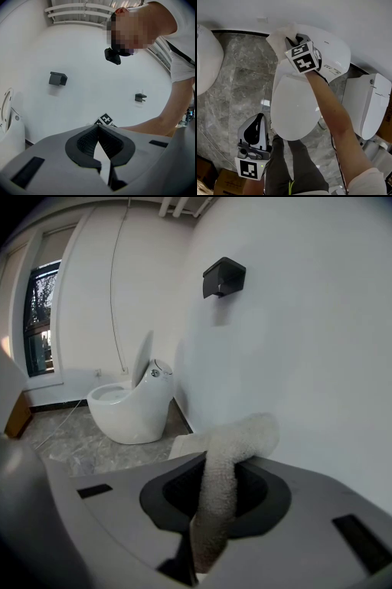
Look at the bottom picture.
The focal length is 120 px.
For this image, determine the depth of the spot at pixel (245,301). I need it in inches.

Estimated at 14.4 inches.

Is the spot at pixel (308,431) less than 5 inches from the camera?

No.

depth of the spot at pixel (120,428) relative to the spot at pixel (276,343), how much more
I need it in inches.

It's 20.6 inches deeper.

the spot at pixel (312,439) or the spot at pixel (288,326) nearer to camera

Pretty sure it's the spot at pixel (312,439).

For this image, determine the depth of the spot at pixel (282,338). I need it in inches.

That's 10.2 inches.

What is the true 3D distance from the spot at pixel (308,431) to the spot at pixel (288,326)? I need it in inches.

I'd say 11.9 inches.

